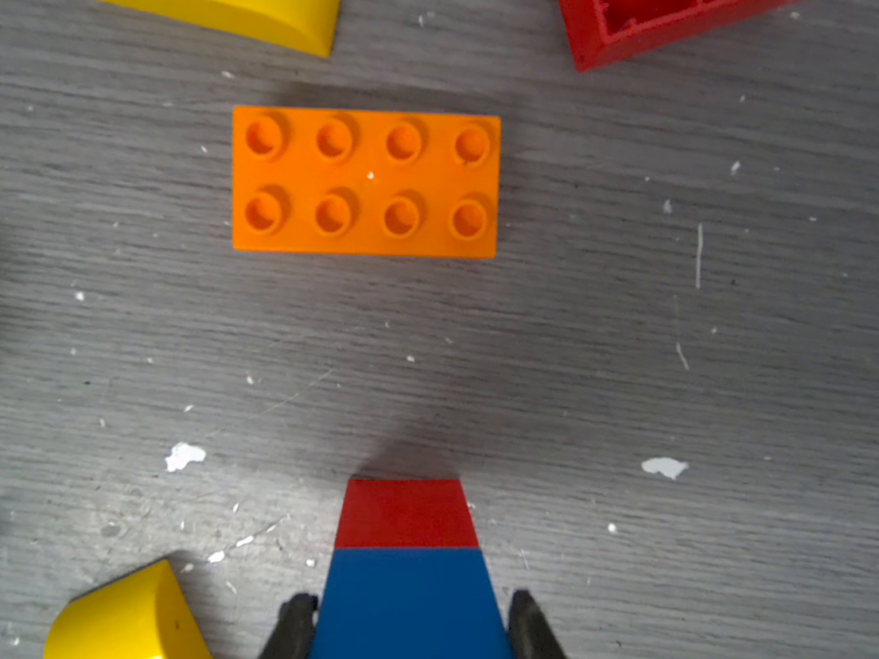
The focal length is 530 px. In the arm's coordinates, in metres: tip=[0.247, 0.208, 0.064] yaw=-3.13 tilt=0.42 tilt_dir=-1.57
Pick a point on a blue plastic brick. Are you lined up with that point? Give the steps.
Blue plastic brick: pixel (414, 625)
Going straight down, the gripper lands at: (419, 618)
Gap right in the image ≈ -0.001 m
Gap up in the image ≈ 0.005 m
Image right, in the arm's axes = (cos(yaw), sin(yaw)) = (cos(-3.13), sin(-3.13)) = (-1.000, -0.012)
Image up, in the arm's axes = (-sin(yaw), cos(yaw)) = (0.012, -1.000)
Move = gap right × image right + gap up × image up = -0.001 × (-1.000, -0.012) + 0.005 × (0.012, -1.000) = (0.001, -0.005) m
Goal = tip + move = (0.247, 0.208) + (0.001, -0.005) = (0.248, 0.203) m
Distance to move = √(0.001² + (-0.005)²) = 0.005 m
Lined up (within 0.02 m)? 0.005 < 0.02, so yes
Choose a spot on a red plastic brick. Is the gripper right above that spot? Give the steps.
Red plastic brick: pixel (406, 513)
Going straight down, the gripper lands at: (419, 618)
Gap right in the image ≈ -0.003 m
Gap up in the image ≈ 0.006 m
Image right, in the arm's axes = (cos(yaw), sin(yaw)) = (cos(-3.13), sin(-3.13)) = (-1.000, -0.012)
Image up, in the arm's axes = (-sin(yaw), cos(yaw)) = (0.012, -1.000)
Move = gap right × image right + gap up × image up = -0.003 × (-1.000, -0.012) + 0.006 × (0.012, -1.000) = (0.003, -0.006) m
Goal = tip + move = (0.247, 0.208) + (0.003, -0.006) = (0.250, 0.202) m
Distance to move = √(0.003² + (-0.006)²) = 0.007 m
Lined up (within 0.02 m)? 0.007 < 0.02, so yes
